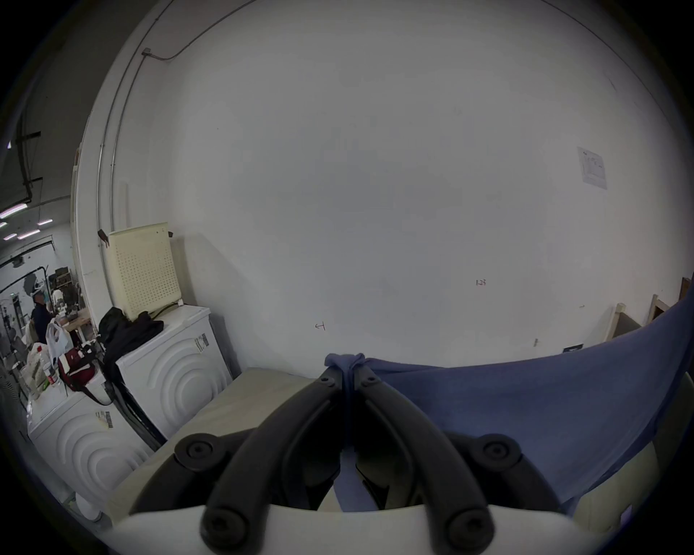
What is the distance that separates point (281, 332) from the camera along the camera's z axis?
0.955 m

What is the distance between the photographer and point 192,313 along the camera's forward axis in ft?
2.852

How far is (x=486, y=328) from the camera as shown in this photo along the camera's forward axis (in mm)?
677

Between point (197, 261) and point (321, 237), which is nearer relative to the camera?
point (321, 237)

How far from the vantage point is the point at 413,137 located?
583mm

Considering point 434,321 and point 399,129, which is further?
point 434,321

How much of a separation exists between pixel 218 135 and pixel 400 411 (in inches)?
50.62

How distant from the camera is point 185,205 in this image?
95.5cm

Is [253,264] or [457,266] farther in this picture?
[253,264]

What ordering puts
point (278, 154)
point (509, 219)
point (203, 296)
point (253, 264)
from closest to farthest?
1. point (509, 219)
2. point (278, 154)
3. point (253, 264)
4. point (203, 296)

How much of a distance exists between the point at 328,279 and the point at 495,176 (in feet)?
2.434

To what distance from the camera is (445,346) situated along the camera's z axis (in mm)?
742

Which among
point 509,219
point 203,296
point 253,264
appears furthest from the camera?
point 203,296

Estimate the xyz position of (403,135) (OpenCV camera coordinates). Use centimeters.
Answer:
(19.8, -50.2, 59.0)

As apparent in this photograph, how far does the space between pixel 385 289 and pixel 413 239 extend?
0.688 ft

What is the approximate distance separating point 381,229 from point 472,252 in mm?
339

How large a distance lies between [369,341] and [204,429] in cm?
79.8

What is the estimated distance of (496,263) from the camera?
2.013 ft

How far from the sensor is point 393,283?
2.429 ft

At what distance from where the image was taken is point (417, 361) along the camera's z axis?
79.1 cm

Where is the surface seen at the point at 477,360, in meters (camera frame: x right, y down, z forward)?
(0.552, 0.350, 0.716)

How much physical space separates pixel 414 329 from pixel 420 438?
76.6cm

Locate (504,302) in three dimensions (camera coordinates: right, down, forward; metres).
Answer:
(0.597, 0.091, 0.634)
